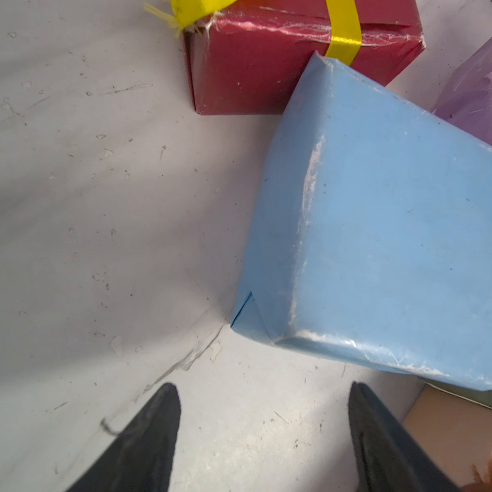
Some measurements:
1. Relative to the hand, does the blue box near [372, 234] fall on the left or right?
Right
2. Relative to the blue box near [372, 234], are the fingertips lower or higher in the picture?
Lower
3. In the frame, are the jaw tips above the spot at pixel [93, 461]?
Yes
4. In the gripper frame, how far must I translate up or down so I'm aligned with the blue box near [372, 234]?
1.3 inches up
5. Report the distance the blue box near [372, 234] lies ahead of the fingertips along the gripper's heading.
2.1 inches
